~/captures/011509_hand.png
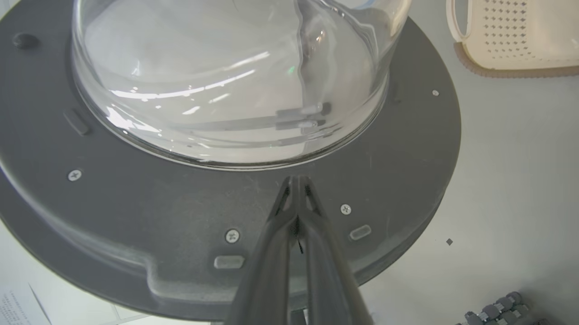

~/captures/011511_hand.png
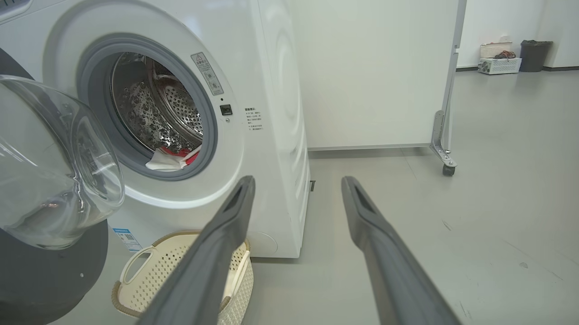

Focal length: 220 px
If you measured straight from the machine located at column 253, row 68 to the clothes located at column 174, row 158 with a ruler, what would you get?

Approximately 36.8cm.

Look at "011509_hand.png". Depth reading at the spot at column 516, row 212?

Approximately 42.0cm.

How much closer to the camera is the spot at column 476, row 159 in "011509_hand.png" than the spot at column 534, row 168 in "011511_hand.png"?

41.3cm.

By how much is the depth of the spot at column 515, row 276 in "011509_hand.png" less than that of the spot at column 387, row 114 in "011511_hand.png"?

58.0cm.

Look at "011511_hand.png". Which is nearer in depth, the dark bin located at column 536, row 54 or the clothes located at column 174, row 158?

The clothes.

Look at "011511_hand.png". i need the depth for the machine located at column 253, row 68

Approximately 39.5cm.

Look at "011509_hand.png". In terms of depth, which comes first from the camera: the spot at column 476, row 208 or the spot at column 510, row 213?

The spot at column 510, row 213.

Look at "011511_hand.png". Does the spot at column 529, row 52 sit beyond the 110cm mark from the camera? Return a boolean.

True

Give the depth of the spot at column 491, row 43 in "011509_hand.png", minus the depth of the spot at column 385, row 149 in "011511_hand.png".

-78.4cm.

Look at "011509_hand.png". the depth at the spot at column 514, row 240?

Approximately 42.5cm.

